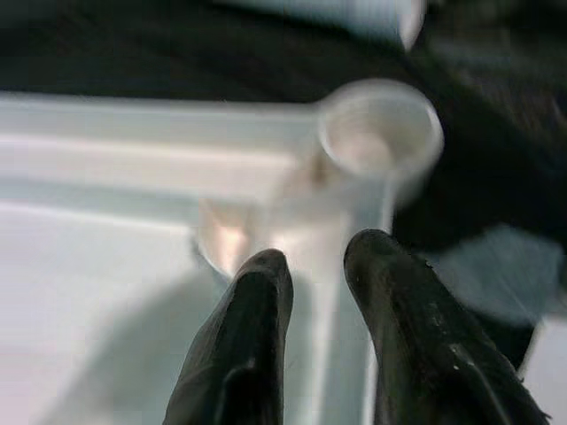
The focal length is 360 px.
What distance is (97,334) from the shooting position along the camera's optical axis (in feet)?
0.476

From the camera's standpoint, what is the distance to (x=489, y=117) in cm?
18.6

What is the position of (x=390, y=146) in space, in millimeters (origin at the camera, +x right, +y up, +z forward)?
(52, 33, 179)

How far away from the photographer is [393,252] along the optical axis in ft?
0.272

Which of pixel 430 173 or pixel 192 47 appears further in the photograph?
pixel 192 47

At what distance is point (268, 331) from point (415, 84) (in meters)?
0.177

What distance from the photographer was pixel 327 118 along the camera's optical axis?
17.6 cm

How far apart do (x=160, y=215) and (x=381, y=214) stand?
104 mm

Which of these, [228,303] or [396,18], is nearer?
[228,303]

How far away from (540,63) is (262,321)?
22.3cm

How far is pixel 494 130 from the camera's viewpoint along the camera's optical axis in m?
0.182

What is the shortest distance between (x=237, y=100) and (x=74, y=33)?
138 millimetres

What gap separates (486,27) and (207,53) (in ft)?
0.557

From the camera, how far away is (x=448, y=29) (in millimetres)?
213

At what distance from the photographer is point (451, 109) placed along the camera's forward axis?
0.189 metres

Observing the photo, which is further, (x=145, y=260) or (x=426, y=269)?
(x=145, y=260)

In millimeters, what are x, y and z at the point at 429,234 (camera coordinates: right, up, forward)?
(63, -9, 158)

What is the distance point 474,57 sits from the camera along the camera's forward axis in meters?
0.204

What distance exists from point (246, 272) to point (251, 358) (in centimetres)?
2.4

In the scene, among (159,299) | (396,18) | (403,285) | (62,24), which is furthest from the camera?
(62,24)

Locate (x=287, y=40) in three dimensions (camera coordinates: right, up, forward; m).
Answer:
(0.000, 0.105, 0.216)

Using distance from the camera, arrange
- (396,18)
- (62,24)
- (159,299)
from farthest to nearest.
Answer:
(62,24)
(396,18)
(159,299)

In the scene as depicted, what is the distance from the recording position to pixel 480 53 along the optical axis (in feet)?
0.671
